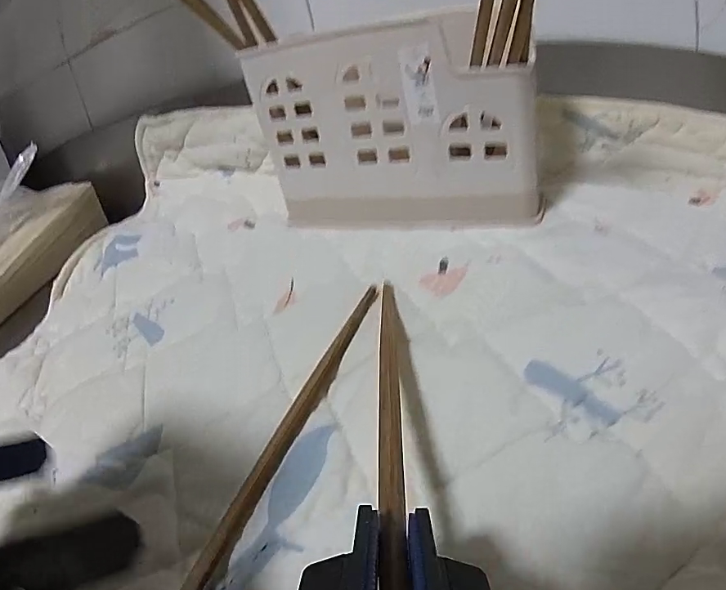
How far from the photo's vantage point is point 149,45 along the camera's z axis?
47.6cm

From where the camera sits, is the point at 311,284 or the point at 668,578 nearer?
the point at 668,578

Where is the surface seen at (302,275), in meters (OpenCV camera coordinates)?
(-0.038, -0.013, 0.318)

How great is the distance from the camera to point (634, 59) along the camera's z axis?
324 millimetres

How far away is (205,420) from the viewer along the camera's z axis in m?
0.22

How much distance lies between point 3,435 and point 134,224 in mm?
256

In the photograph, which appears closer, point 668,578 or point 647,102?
point 668,578

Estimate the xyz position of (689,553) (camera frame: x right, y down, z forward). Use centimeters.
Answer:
(10.4, 7.6, 11.8)

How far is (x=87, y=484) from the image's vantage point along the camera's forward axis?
0.20 metres

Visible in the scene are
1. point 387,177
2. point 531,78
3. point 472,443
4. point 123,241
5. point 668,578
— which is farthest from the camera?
point 123,241

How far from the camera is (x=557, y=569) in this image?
12.8 cm

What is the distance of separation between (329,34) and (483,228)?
16.1 cm

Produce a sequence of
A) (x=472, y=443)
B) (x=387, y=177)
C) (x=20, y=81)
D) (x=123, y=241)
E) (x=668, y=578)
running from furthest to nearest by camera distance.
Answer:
1. (x=20, y=81)
2. (x=123, y=241)
3. (x=387, y=177)
4. (x=472, y=443)
5. (x=668, y=578)

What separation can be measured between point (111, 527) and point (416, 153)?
0.27 metres

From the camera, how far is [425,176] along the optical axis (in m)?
0.32

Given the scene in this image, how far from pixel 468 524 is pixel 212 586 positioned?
0.302 feet

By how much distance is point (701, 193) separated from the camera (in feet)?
1.05

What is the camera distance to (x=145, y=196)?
0.56 m

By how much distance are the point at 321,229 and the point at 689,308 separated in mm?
255

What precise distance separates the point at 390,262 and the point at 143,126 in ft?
1.12

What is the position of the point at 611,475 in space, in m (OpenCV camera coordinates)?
(0.087, 0.060, 0.152)

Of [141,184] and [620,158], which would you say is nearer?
[620,158]

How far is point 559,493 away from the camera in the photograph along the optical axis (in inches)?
5.97
